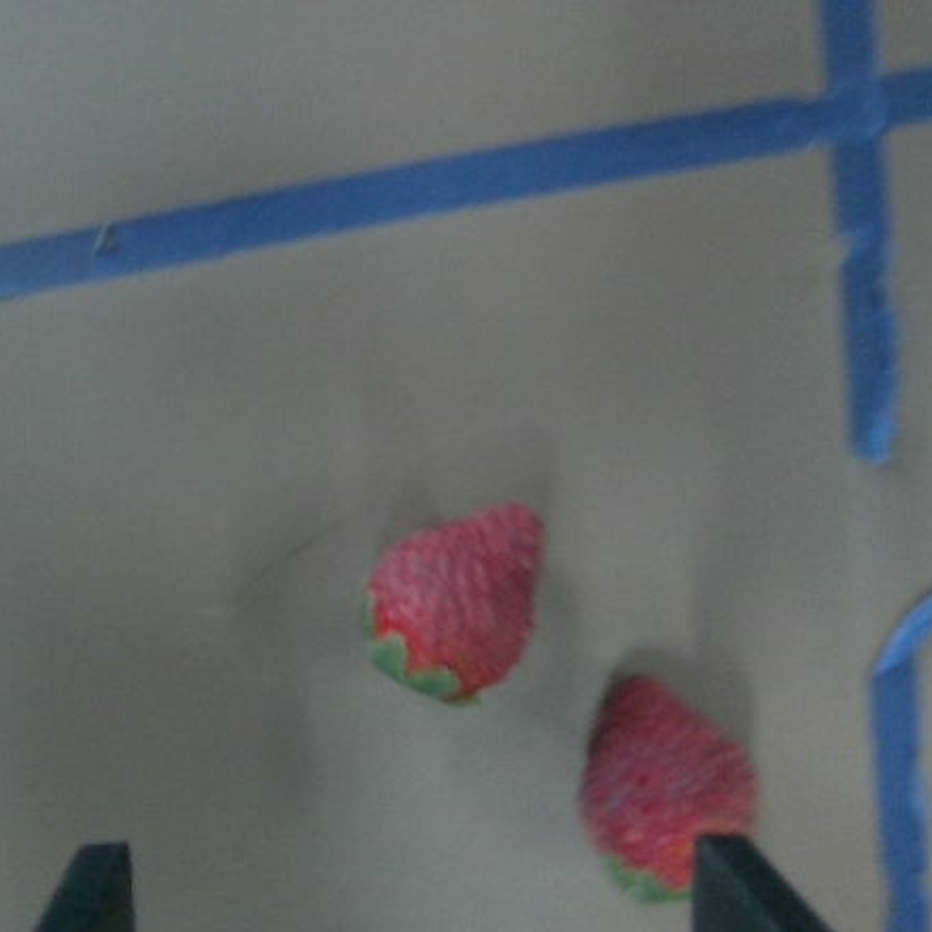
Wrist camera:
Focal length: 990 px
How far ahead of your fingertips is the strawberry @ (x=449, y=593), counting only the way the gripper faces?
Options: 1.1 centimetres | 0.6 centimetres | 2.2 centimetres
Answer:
2.2 centimetres
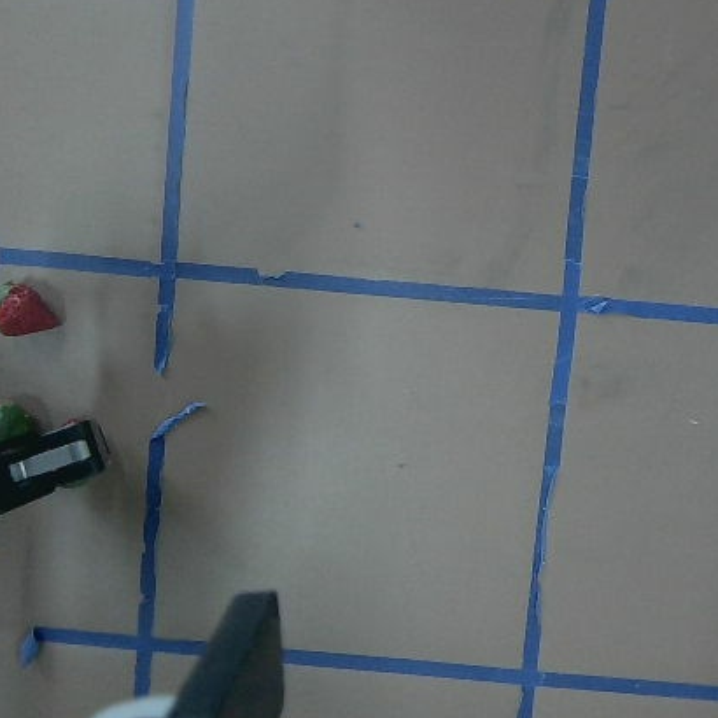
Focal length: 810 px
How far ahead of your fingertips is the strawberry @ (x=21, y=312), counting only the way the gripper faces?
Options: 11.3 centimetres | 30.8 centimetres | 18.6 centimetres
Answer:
30.8 centimetres
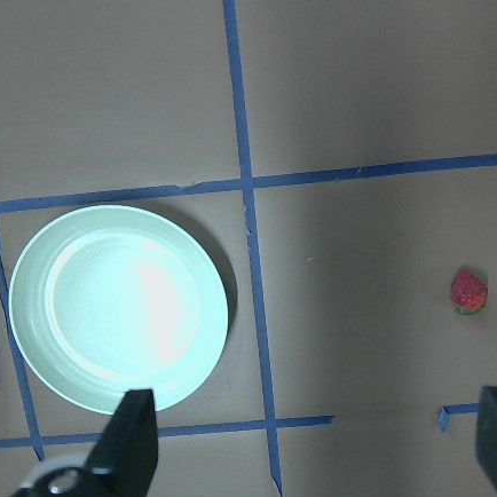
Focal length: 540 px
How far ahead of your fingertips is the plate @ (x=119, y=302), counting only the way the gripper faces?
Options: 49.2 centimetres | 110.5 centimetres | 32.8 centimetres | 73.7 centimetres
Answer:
32.8 centimetres
